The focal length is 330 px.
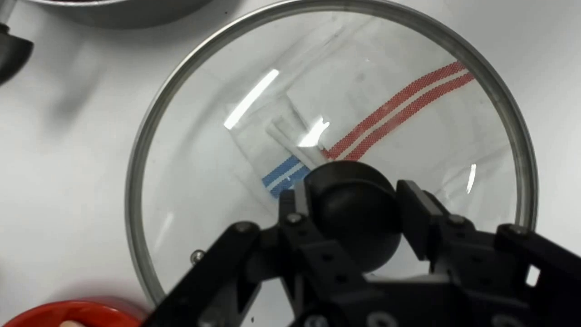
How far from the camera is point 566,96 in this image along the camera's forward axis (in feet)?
1.074

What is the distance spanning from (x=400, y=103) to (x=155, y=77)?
0.224m

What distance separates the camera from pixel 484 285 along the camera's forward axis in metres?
0.087

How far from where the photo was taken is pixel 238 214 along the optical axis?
334 millimetres

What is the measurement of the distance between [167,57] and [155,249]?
19.0 cm

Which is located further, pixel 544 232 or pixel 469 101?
pixel 544 232

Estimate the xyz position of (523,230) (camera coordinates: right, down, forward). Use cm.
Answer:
(8.2, 2.3, 11.8)

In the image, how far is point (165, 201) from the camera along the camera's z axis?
0.334 m

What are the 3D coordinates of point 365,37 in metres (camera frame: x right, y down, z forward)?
(0.060, -0.104, 0.273)

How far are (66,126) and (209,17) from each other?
17.0 cm

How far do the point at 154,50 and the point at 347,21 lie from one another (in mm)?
177

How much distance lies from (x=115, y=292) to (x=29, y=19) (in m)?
0.272

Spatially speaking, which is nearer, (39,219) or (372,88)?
(372,88)

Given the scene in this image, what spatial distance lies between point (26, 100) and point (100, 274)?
181 mm

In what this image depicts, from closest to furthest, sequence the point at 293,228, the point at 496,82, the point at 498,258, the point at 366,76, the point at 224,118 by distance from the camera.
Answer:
the point at 498,258 < the point at 293,228 < the point at 496,82 < the point at 366,76 < the point at 224,118

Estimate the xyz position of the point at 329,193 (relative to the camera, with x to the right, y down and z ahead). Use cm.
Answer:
(1.7, 1.2, 14.4)

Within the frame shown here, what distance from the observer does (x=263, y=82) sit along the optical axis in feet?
0.986

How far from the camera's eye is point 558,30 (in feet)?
1.042

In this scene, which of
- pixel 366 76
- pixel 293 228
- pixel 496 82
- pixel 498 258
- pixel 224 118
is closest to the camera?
pixel 498 258

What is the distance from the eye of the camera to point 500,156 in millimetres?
309

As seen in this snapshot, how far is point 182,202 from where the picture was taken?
0.334 m

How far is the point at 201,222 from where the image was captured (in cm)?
33.7

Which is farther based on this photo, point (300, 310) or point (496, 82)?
point (496, 82)
